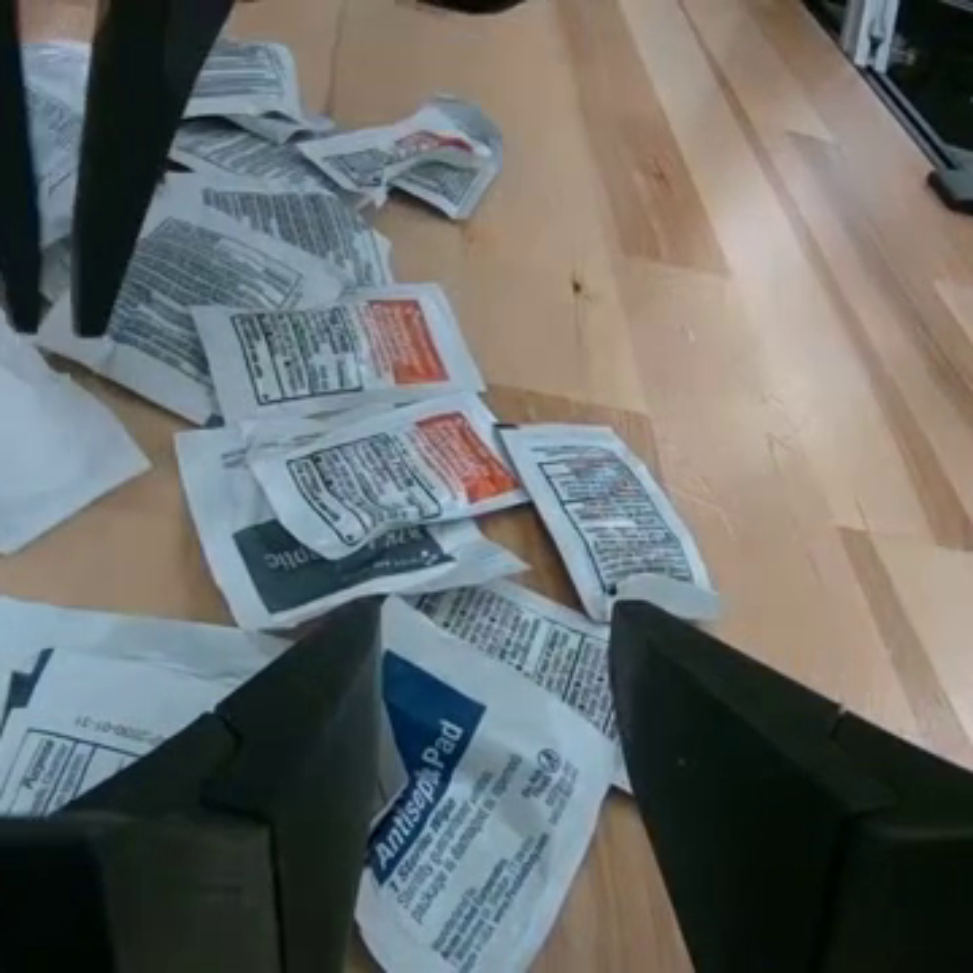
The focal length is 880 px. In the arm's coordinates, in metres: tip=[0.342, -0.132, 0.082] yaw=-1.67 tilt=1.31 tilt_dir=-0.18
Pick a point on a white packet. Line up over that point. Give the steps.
White packet: pixel (617, 528)
Going straight down, the gripper lands at: (429, 791)
Offset right in the picture ≈ 0.037 m
Offset up in the picture ≈ 0.063 m
Picture right, in the arm's axes = (cos(yaw), sin(yaw)) = (cos(-1.67), sin(-1.67)) = (-0.099, -0.995)
Picture up, in the arm's axes = (-sin(yaw), cos(yaw)) = (0.995, -0.099)
Move = offset right × picture right + offset up × picture up = 0.037 × (-0.099, -0.995) + 0.063 × (0.995, -0.099) = (0.059, -0.043) m
Goal = tip + move = (0.342, -0.132) + (0.059, -0.043) = (0.401, -0.175) m
Distance to move = √(0.059² + (-0.043)²) = 0.073 m
Lined up to begin with (within 0.02 m)? 0.073 ≥ 0.02, so no
